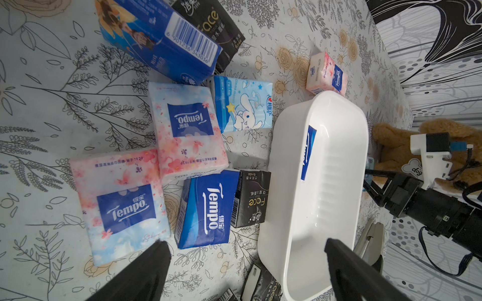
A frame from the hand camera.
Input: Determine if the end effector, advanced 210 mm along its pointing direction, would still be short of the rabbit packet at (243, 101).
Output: No.
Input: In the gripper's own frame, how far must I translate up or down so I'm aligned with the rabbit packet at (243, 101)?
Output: In the gripper's own frame, the vertical correction needed to align with the rabbit packet at (243, 101) is 5.2 cm up.
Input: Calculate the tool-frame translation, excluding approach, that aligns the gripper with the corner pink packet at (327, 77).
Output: Move the gripper 12.5 cm right and 6.6 cm up.
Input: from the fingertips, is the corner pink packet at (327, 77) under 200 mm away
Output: No.
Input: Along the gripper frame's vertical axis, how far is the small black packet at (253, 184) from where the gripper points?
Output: Go 3.3 cm down.
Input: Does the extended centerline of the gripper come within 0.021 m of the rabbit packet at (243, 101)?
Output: No.
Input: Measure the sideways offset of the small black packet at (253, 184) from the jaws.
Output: 1.1 cm right, approximately.
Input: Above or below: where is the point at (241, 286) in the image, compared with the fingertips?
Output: The point at (241, 286) appears below the fingertips in the image.
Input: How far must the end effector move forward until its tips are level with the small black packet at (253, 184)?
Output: Estimated 9.7 cm.
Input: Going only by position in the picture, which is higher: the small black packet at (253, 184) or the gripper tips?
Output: The small black packet at (253, 184) is higher in the picture.
